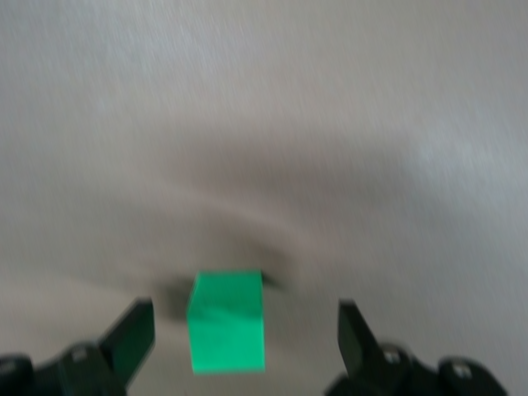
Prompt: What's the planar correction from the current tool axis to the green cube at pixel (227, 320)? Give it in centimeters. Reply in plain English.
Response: Aligning the claw with the green cube at pixel (227, 320) in the gripper's frame takes 0.6 centimeters to the left and 1.4 centimeters up.

